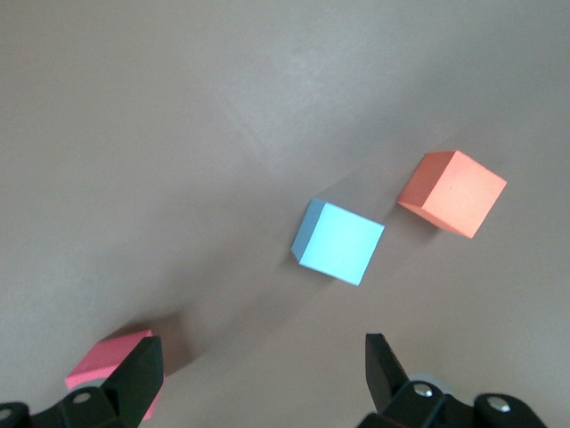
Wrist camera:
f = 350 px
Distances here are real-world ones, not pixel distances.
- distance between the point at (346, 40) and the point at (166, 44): 17.4 cm
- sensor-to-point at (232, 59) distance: 33.3 cm
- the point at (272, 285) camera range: 37.1 cm
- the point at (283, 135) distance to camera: 34.9 cm
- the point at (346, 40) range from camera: 34.2 cm
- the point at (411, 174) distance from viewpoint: 37.0 cm
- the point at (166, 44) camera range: 32.5 cm
